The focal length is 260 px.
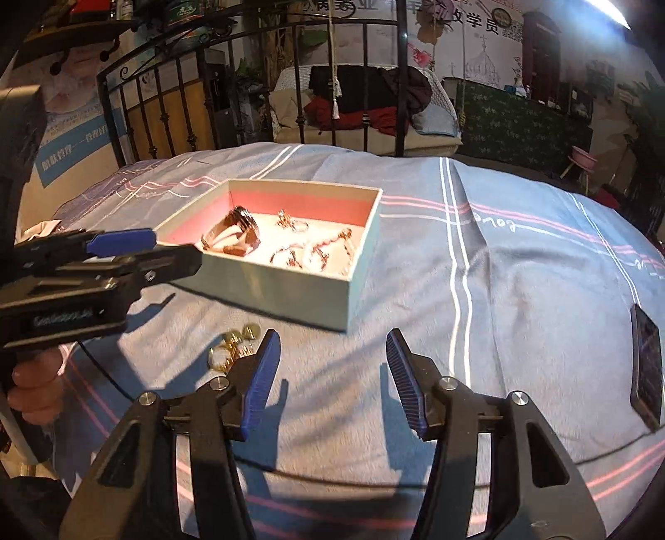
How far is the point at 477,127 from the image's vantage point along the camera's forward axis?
1.747m

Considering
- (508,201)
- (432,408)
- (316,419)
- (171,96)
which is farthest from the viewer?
(171,96)

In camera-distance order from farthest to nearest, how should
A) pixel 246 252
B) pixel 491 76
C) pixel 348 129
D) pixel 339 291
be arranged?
pixel 491 76 → pixel 348 129 → pixel 246 252 → pixel 339 291

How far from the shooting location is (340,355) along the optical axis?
6.24 inches

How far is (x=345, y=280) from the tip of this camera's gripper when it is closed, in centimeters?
3.5

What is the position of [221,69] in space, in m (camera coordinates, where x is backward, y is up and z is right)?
(-1.054, 1.168, -0.639)

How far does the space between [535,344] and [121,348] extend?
33.8 cm

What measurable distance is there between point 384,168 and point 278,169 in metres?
0.181

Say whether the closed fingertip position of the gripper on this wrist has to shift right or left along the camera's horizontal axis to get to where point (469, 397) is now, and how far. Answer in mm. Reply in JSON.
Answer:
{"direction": "right", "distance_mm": 42}

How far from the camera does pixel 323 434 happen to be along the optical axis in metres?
0.114

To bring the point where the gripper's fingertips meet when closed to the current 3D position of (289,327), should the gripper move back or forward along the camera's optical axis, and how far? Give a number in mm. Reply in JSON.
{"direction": "forward", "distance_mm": 52}

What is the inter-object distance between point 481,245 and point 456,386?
20.0cm

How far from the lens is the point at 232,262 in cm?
16.6

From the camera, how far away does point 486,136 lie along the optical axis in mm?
1779

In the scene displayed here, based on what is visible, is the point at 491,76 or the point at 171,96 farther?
the point at 491,76

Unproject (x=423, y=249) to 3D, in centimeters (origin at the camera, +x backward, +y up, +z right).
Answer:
(-24.4, 2.0, 9.2)

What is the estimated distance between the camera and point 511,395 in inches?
2.38

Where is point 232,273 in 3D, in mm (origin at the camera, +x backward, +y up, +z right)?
(-173, -3, -70)

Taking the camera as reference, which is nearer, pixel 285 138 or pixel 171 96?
pixel 171 96

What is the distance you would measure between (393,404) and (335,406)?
33mm

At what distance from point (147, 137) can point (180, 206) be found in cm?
86.4

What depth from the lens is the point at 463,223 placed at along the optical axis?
279 millimetres

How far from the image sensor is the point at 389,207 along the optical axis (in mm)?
314

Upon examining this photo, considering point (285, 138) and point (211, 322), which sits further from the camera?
point (285, 138)

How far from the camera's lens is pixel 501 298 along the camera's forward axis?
19.0cm

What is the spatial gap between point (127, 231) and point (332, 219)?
0.214 m

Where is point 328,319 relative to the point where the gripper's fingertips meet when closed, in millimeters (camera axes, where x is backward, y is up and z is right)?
(-42, 2, -3)
